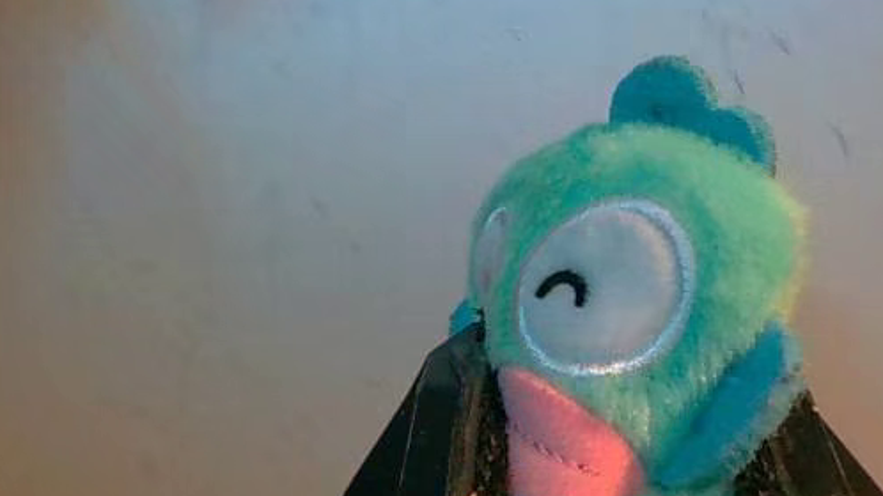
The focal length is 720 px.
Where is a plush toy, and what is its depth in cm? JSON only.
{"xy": [635, 255], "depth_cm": 8.2}
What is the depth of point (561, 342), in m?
0.080
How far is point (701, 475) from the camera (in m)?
0.072
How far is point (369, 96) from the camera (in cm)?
20.5
